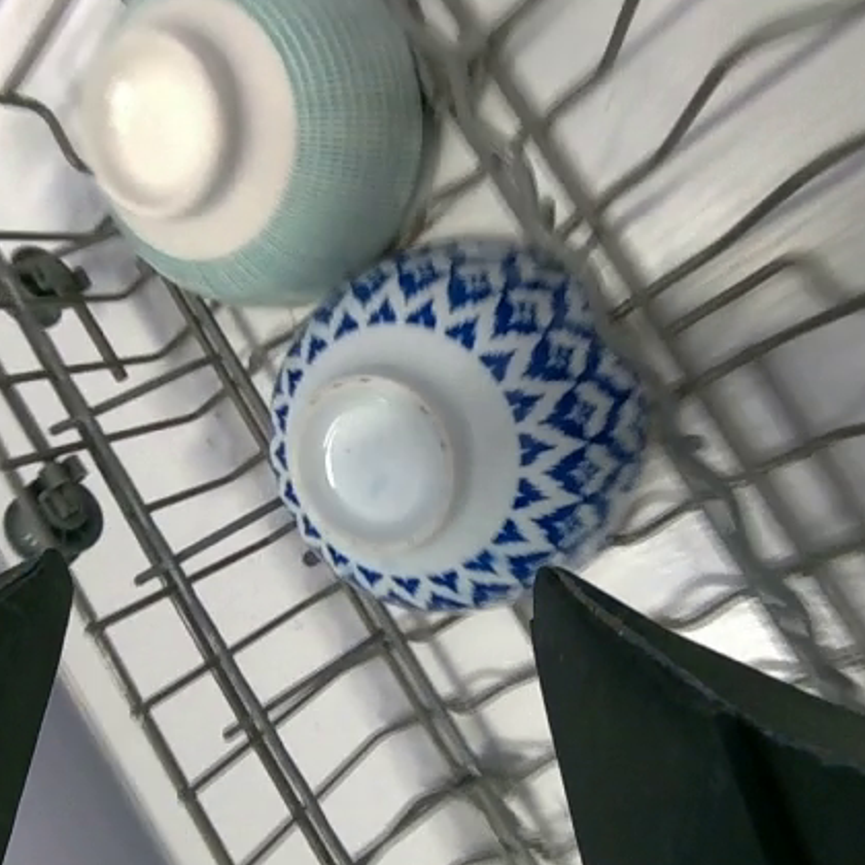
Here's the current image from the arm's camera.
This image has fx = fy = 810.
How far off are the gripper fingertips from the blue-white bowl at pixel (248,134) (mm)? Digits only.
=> 126
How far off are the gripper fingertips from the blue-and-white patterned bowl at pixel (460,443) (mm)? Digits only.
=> 70
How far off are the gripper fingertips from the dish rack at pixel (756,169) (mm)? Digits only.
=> 165
